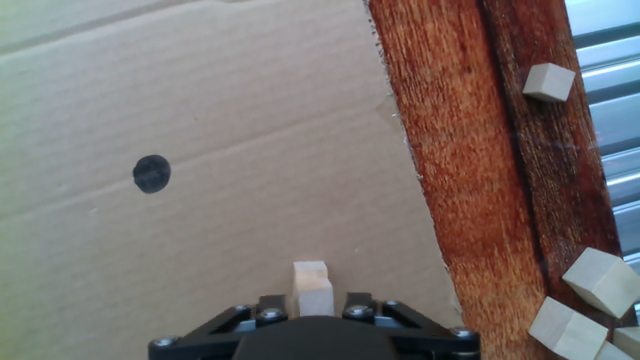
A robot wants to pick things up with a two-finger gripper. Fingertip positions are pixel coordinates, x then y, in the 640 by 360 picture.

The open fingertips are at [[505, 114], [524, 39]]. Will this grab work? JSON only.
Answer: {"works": false, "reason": "slips"}

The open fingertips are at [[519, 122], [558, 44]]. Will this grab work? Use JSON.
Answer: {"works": true}

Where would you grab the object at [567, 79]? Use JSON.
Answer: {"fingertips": [[506, 73], [576, 96]]}

